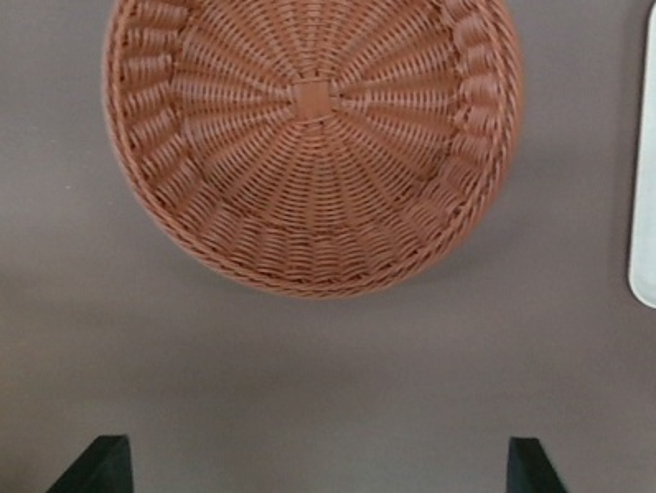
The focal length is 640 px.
> Point to the basket.
(313, 79)
> Give me the depth of the spot at pixel (539, 383). [inches] Number only.
22.3
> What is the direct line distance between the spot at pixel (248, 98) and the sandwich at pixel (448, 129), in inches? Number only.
not in this picture
